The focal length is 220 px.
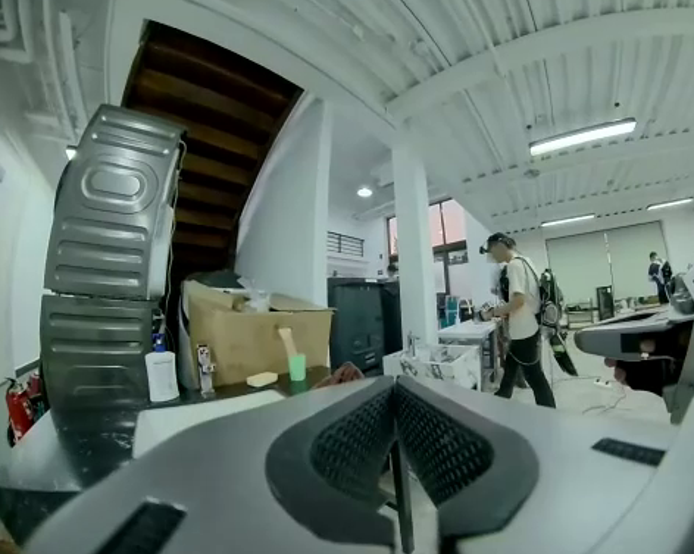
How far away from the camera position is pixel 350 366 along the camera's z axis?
0.671 m

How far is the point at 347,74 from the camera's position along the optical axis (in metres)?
1.292

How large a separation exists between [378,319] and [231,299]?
1.091 metres

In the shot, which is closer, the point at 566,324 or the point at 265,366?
the point at 265,366

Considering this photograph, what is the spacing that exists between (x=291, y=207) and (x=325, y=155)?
0.449 metres

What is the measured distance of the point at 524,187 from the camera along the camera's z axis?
2.831 metres

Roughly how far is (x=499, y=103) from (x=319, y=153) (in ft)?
5.804

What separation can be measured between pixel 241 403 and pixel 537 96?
2.943 meters

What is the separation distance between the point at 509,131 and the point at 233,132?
2778 millimetres

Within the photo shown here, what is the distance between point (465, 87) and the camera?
1.212 metres

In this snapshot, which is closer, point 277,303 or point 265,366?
point 265,366

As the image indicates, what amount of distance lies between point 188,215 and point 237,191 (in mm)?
531

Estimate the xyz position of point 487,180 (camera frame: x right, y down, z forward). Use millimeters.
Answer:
(2020, -1441, 2675)

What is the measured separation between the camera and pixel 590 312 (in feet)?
11.291

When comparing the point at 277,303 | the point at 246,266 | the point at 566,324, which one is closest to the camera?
the point at 277,303

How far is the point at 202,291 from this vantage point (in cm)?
108.9

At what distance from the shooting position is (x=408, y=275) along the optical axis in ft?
5.978

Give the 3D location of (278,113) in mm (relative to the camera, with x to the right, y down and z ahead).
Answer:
(-632, -1365, 1635)

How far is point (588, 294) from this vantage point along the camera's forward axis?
3.491 meters

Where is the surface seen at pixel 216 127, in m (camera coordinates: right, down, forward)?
(-1.128, -1.206, 1.553)

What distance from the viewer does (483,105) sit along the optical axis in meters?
1.507

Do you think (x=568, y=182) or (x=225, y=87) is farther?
(x=568, y=182)

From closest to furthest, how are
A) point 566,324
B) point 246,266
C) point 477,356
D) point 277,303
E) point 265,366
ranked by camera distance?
point 265,366 < point 277,303 < point 477,356 < point 246,266 < point 566,324
